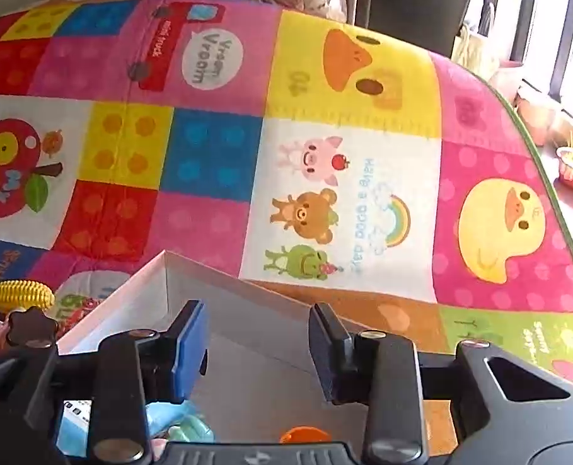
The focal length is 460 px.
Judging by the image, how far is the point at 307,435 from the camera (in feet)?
0.938

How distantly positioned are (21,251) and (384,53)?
1.565 ft

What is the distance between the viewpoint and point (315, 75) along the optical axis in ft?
1.699

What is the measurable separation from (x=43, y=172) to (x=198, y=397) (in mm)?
323

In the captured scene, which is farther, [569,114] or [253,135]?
[569,114]

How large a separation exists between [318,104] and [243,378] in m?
0.309

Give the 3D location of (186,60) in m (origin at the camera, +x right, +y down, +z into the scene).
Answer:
(-0.117, -0.202, 0.517)

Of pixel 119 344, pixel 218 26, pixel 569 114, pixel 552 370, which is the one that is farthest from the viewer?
pixel 569 114

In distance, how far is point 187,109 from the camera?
1.657ft

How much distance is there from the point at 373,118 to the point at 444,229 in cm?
14.6

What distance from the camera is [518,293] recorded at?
19.00 inches

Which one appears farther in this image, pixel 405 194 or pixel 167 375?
pixel 405 194

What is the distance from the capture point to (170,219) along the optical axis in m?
0.479

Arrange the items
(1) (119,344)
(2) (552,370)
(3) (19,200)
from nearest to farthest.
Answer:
1. (1) (119,344)
2. (2) (552,370)
3. (3) (19,200)

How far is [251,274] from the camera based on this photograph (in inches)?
18.40

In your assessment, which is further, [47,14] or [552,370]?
[47,14]

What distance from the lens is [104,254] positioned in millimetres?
455

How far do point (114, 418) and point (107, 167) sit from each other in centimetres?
46.9

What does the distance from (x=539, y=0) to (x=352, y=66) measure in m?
3.347

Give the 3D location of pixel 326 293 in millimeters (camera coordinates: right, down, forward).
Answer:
(39, 59, 451)

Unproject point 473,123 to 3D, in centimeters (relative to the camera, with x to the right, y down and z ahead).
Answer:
(22.3, -12.6, 51.6)

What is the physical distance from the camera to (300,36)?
53.9 cm

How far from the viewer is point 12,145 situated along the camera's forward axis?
1.602ft
